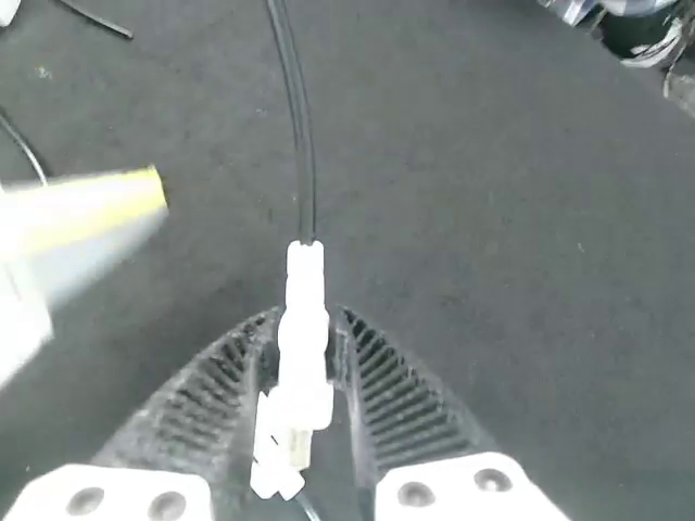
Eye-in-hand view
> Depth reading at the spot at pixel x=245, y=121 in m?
0.314
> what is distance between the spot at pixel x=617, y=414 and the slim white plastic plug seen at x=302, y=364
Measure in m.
0.238
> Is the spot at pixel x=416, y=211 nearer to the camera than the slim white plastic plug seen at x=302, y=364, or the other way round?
slim white plastic plug seen at x=302, y=364
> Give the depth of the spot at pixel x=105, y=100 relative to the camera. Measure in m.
0.306
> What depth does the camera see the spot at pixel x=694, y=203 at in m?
0.342
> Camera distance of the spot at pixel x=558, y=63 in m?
0.372
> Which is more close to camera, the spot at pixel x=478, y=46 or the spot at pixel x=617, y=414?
spot at pixel x=617, y=414
